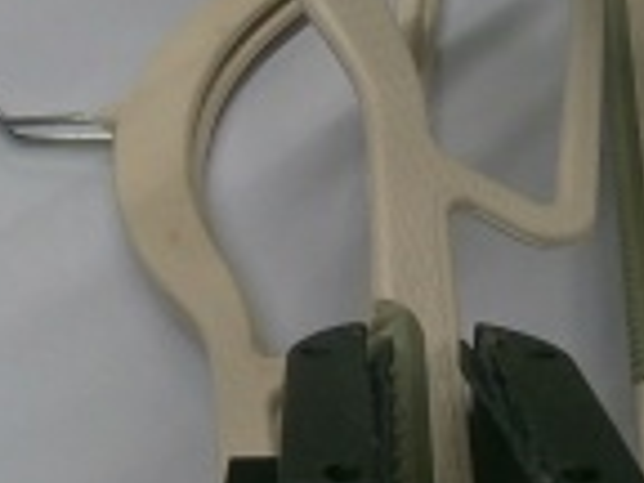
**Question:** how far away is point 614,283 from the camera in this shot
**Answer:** 20.0 centimeters

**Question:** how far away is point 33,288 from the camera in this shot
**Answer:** 22.0 centimeters

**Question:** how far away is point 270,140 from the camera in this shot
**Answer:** 24.2 centimeters

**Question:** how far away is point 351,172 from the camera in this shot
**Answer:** 23.1 centimeters

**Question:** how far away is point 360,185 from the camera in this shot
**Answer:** 22.8 centimeters

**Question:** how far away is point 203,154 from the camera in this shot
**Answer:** 23.8 centimeters

